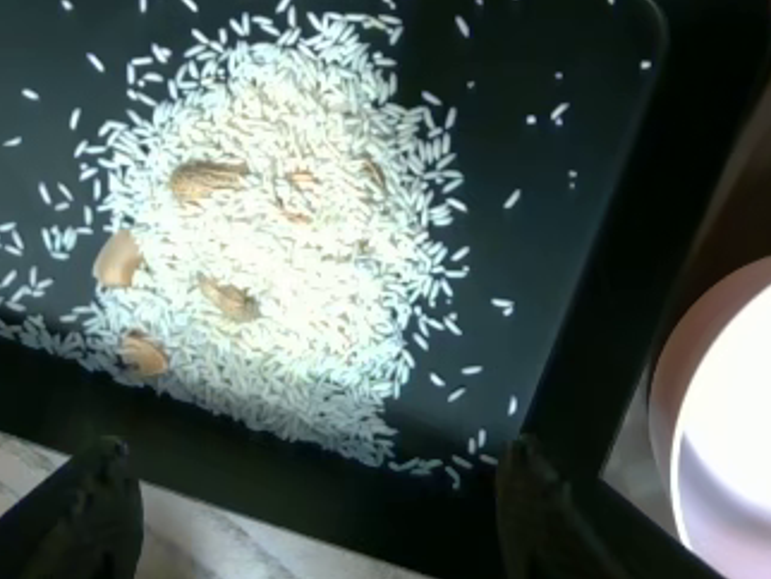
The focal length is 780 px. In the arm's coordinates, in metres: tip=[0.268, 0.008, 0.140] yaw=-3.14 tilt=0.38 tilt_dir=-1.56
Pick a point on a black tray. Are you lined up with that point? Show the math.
Black tray: at (650, 32)
Spot straight below the gripper: (310, 279)
Gap right in the image ≈ 0.101 m
Gap up in the image ≈ 0.076 m
Image right, in the arm's axes = (cos(yaw), sin(yaw)) = (cos(-3.14), sin(-3.14)) = (-1.000, -0.002)
Image up, in the arm's axes = (-sin(yaw), cos(yaw)) = (0.002, -1.000)
Move = gap right × image right + gap up × image up = 0.101 × (-1.000, -0.002) + 0.076 × (0.002, -1.000) = (-0.101, -0.076) m
Target = tip + move = (0.268, 0.008) + (-0.101, -0.076) = (0.167, -0.068) m
Distance to move = √((-0.101)² + (-0.076)²) = 0.126 m
Lined up (within 0.02 m)? 0.126 ≥ 0.02, so no
